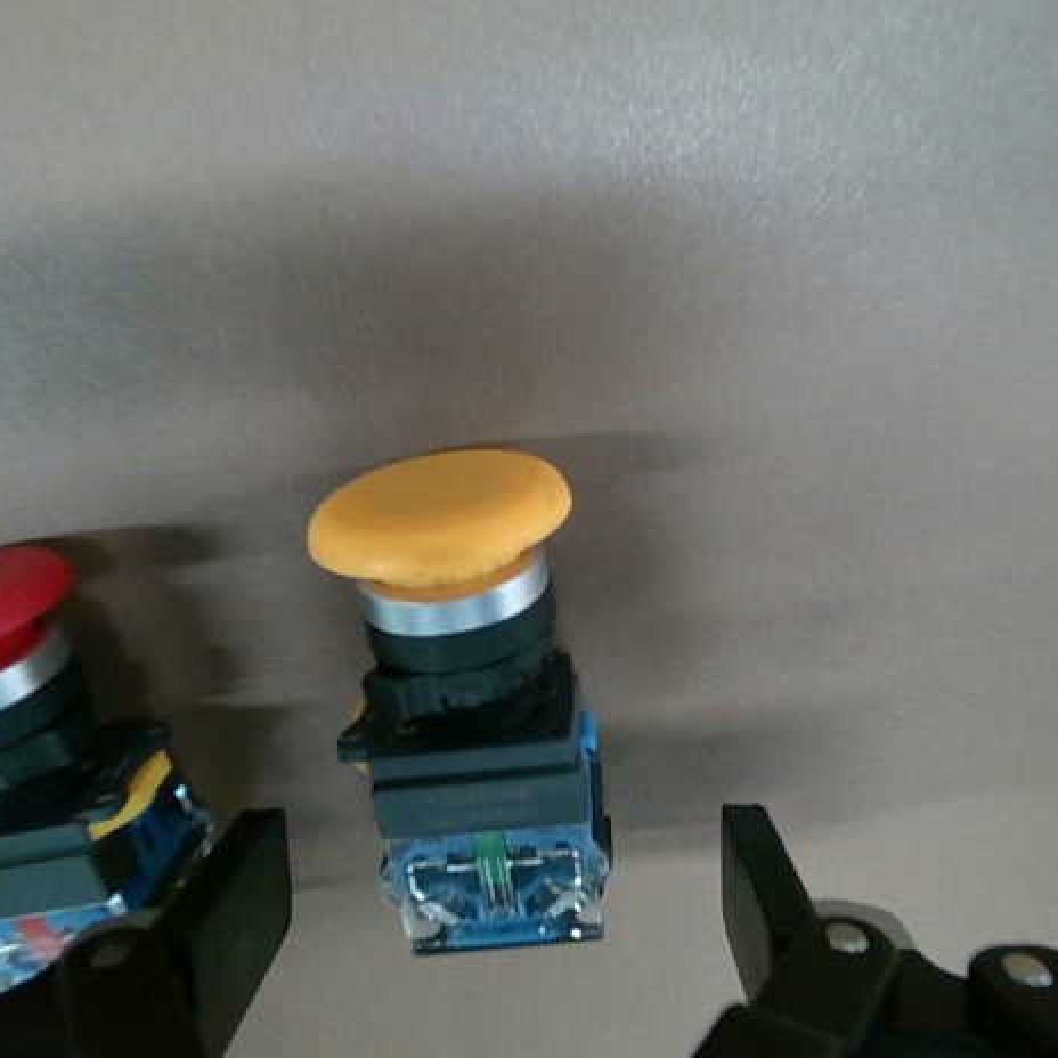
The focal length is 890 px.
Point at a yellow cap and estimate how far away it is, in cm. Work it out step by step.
Location: (436, 521)
Endpoints: (308, 544), (568, 497)
Apparent size = √((568 − 308)² + (544 − 497)²) = 264 px
True size ≈ 4.1 cm
Distance from the camera = focal length × true size / apparent size = 890 × 4.1 / 264 = 13.8 cm
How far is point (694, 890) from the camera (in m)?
0.180
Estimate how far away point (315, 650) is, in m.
0.164
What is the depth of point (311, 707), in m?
0.167
